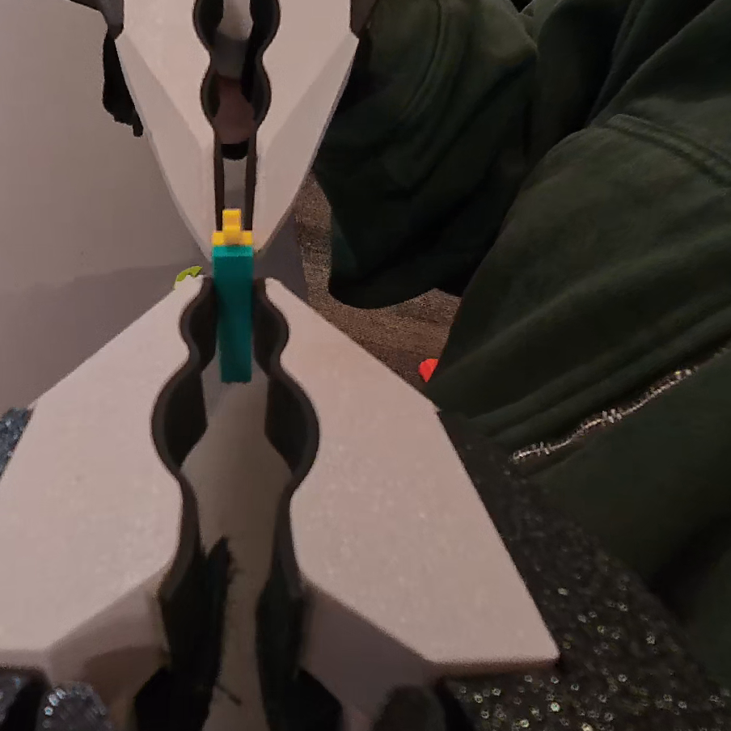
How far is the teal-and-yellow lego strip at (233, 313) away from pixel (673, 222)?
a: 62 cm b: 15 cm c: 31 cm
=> b: 15 cm
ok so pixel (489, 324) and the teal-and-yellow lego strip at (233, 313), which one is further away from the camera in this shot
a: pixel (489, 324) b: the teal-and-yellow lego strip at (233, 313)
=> a: pixel (489, 324)
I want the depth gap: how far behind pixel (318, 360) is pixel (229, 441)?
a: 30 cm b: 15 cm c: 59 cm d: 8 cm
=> b: 15 cm
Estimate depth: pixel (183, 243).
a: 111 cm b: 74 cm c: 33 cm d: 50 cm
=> c: 33 cm
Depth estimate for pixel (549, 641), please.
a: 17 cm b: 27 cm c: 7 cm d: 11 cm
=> c: 7 cm
